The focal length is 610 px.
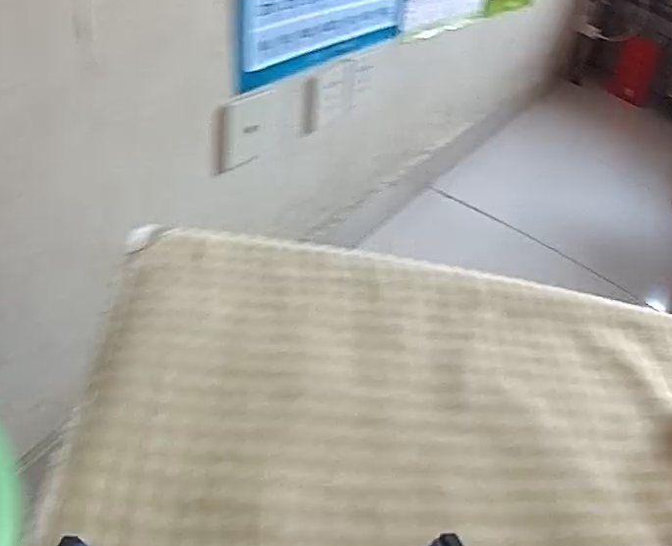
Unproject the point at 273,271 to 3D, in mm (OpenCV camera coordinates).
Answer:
(-36, -1, 345)

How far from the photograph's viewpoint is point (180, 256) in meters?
0.34

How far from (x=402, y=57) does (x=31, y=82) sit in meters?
0.70

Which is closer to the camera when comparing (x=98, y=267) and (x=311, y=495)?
(x=311, y=495)

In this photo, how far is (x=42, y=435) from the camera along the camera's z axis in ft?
2.03

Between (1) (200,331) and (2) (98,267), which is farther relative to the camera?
(2) (98,267)

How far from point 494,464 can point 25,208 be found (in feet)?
1.43

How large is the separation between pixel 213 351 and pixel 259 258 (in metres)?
0.08

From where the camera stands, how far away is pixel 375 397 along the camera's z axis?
0.930ft

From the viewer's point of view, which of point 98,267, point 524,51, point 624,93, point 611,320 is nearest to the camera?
point 611,320

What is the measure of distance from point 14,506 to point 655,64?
101.06 inches

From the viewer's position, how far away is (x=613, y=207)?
146.7 centimetres

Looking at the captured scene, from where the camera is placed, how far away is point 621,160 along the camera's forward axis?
172.0cm

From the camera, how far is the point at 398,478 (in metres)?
0.25

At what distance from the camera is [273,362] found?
29.2 centimetres

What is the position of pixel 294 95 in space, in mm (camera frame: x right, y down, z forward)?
(-49, -236, 778)

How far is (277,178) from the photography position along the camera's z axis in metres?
0.83

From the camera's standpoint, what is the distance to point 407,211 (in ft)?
4.14

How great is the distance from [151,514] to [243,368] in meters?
0.09

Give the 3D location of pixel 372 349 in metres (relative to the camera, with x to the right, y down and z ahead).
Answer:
(0.019, 0.039, 0.308)

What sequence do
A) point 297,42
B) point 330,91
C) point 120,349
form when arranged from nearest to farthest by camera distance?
point 120,349 < point 297,42 < point 330,91

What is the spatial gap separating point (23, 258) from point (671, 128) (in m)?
2.36

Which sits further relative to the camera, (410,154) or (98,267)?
(410,154)
